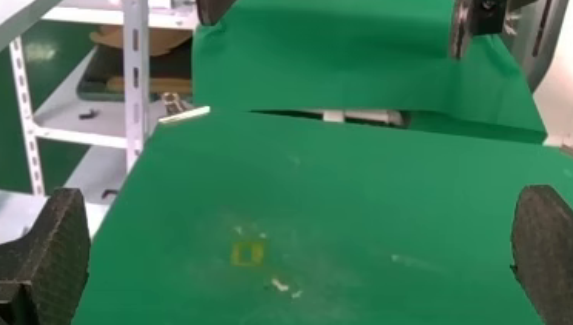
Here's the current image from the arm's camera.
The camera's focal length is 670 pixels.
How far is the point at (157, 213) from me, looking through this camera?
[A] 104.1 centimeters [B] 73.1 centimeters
[B] 73.1 centimeters
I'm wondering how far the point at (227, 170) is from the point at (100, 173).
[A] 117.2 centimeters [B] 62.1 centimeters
[A] 117.2 centimeters
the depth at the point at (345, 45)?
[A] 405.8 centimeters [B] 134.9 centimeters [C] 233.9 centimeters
[B] 134.9 centimeters
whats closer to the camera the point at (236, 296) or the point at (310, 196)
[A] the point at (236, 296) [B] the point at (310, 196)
[A] the point at (236, 296)
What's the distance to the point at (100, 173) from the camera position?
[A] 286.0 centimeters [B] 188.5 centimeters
[B] 188.5 centimeters
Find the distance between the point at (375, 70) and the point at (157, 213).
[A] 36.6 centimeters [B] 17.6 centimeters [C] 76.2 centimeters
[C] 76.2 centimeters
